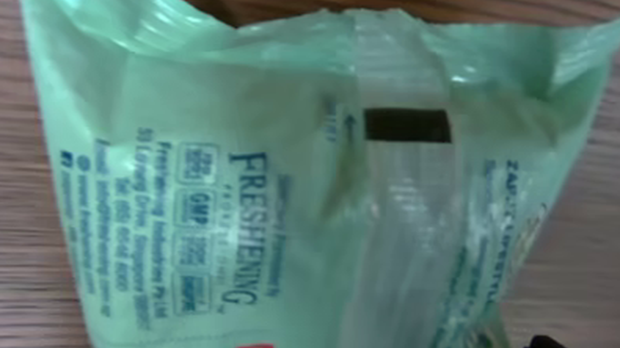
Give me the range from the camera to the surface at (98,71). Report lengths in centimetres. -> around 6.9 centimeters
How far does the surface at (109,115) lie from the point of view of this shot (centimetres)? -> around 6.5 centimeters
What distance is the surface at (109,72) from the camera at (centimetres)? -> around 7.0 centimeters
